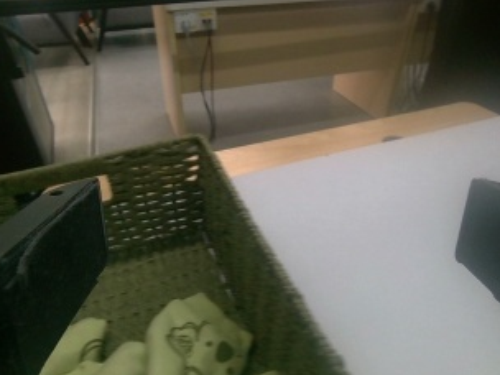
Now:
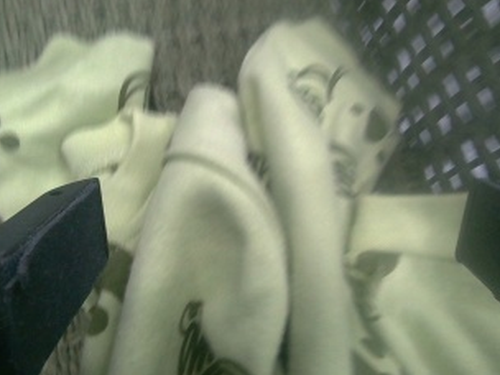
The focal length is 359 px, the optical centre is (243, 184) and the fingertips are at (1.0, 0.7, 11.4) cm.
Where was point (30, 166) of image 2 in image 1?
out of view
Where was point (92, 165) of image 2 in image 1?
out of view
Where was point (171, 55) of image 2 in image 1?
[118, 326]
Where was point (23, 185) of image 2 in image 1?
out of view
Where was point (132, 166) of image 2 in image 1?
out of view
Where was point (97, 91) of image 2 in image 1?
[68, 353]
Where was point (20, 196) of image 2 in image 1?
out of view
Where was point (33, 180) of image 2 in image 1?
out of view
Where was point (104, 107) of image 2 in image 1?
[70, 363]
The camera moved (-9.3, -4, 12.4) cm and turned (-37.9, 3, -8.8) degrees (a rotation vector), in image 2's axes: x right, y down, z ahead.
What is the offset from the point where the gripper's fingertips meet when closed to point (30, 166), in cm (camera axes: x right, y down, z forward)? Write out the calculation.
In image 1: out of view, so can't triangulate
Estimated depth ~ 16.4 cm
Right of the camera = (x - centre x) * depth / focal length = (30 - 243) * 16.4 / 359 = -9.7 cm
Down from the camera = (y - centre y) * depth / focal length = (166 - 184) * 16.4 / 359 = -0.8 cm
From the fingertips = (right, down, depth) - fingertips = (-9.7, -0.8, 16.4) - (1.0, 0.7, 11.4) = (-10.7, -1.5, 5.0) cm
Between the fingers? no
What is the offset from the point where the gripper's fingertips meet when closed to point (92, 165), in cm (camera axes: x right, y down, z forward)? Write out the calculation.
In image 1: out of view, so can't triangulate
Estimated depth ~ 16.2 cm
Right of the camera = (x - centre x) * depth / focal length = (92 - 243) * 16.2 / 359 = -6.8 cm
Down from the camera = (y - centre y) * depth / focal length = (165 - 184) * 16.2 / 359 = -0.9 cm
From the fingertips = (right, down, depth) - fingertips = (-6.8, -0.9, 16.2) - (1.0, 0.7, 11.4) = (-7.8, -1.6, 4.8) cm
Between the fingers? no
